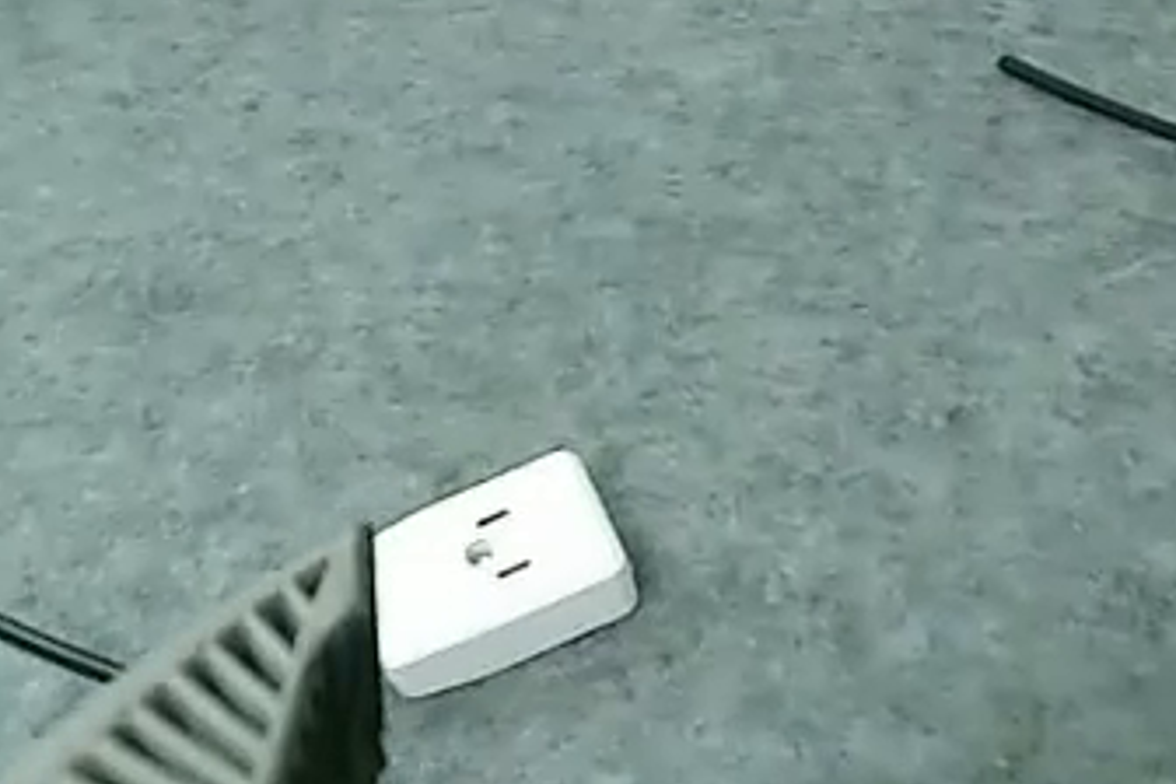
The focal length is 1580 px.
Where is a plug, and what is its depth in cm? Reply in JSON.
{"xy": [509, 568], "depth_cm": 28.9}
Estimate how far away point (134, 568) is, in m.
0.32
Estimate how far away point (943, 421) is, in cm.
32.5
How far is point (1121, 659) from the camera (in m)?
0.29
